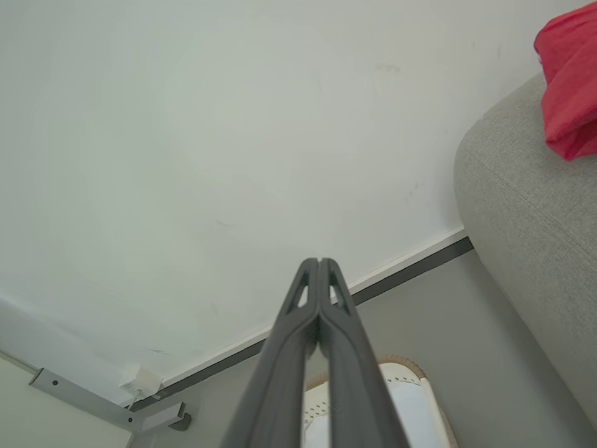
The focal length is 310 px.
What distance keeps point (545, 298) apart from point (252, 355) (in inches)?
31.72

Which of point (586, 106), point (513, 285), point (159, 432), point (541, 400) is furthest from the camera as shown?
point (159, 432)

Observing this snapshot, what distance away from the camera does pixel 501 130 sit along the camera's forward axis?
341 mm

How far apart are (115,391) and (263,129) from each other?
41.57 inches

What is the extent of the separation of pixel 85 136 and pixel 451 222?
742mm

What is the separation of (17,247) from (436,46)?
0.976 metres

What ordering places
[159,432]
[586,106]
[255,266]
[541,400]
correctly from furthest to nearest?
[159,432]
[255,266]
[541,400]
[586,106]

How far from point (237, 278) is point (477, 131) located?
1.916 ft

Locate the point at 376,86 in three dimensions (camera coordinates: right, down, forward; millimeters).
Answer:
(130, -229, 514)

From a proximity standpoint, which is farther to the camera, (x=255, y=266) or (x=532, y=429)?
(x=255, y=266)

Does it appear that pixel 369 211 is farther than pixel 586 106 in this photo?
Yes

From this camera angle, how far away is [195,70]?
0.521 meters

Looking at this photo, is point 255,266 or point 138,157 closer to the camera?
point 138,157

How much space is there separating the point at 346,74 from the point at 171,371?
0.976 m

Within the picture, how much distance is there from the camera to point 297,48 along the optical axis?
1.626ft

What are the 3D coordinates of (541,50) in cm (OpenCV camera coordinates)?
(20.5, -14.8, 24.4)

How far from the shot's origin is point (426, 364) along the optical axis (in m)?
0.540

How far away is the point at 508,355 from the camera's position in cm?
46.1

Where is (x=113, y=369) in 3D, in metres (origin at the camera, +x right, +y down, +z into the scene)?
(-0.596, 0.466, 0.965)

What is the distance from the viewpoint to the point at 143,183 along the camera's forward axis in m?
0.628

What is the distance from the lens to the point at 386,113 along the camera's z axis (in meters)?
0.534

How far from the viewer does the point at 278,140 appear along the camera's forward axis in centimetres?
56.9

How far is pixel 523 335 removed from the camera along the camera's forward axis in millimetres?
468
